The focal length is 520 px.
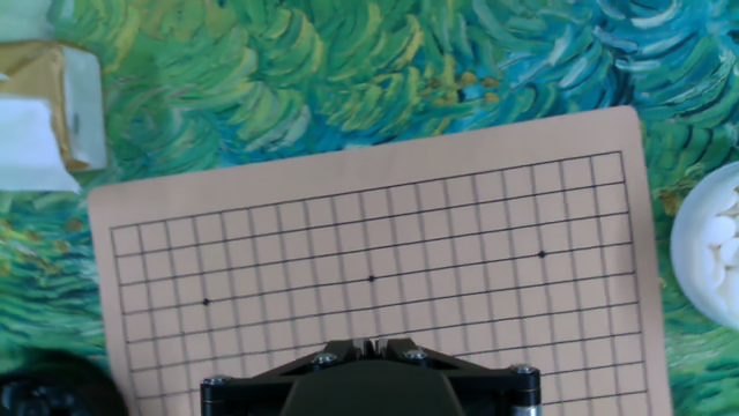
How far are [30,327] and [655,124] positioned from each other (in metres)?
0.530

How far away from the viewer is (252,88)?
41.7 centimetres

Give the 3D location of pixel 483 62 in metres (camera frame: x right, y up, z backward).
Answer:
(0.086, 0.119, -0.410)

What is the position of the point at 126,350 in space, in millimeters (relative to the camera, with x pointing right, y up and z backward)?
(-204, -111, -431)

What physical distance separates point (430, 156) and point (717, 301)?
0.752 feet

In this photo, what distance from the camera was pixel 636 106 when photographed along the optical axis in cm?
40.6

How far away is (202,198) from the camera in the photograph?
1.388ft

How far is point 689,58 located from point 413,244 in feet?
0.841

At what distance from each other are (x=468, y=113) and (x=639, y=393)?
0.259 metres

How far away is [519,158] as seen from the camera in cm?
41.2

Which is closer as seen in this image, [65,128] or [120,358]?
[65,128]

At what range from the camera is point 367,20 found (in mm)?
412

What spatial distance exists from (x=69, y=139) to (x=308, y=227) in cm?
18.3

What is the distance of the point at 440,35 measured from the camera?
41.0 centimetres

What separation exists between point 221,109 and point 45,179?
139 millimetres

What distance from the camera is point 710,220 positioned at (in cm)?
36.1

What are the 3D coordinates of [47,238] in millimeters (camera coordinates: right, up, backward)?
(-268, -19, -430)

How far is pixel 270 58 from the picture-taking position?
1.364ft

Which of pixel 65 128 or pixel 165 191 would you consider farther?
pixel 165 191

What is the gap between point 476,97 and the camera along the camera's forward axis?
411 mm
